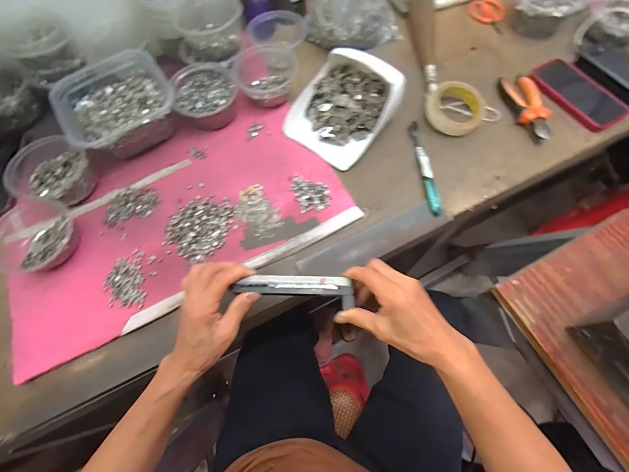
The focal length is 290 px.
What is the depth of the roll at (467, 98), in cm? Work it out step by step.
Edge pixels: (424, 106), (486, 106)
True size parallel to the image plane ≈ 10.9 cm
Size in the image = 486 − 424 = 62 px
Distance = focal length × true size ÷ size in the image = 290 × 10.9 ÷ 62 = 51.0 cm
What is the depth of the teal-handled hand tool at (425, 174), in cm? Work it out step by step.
Edge pixels: (411, 122), (438, 215)
True size parallel to the image plane ≈ 16.1 cm
Size in the image = √((438 − 411)² + (215 − 122)²) = 97 px
Distance = focal length × true size ÷ size in the image = 290 × 16.1 ÷ 97 = 48.1 cm
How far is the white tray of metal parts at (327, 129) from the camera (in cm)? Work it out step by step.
Edge pixels: (379, 58), (312, 151)
True size parallel to the image plane ≈ 19.5 cm
Size in the image = √((379 − 312)² + (151 − 58)²) = 115 px
Distance = focal length × true size ÷ size in the image = 290 × 19.5 ÷ 115 = 49.2 cm
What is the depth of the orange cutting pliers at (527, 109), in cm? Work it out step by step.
Edge pixels: (502, 77), (538, 143)
True size parallel to the image plane ≈ 13.4 cm
Size in the image = √((538 − 502)² + (143 − 77)²) = 75 px
Distance = focal length × true size ÷ size in the image = 290 × 13.4 ÷ 75 = 51.8 cm
